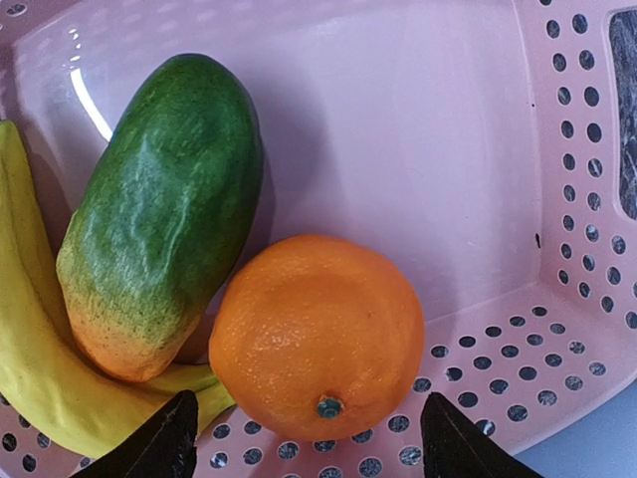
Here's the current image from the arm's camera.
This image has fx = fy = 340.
For someone opposite the camera, to bring the orange at x=317, y=337 closer to the yellow banana, should I say move it to your right or left?

Right.

Hooking the yellow banana and towing it leftward across the picture would take it which way, away from the centre or toward the centre?

Away from the centre.

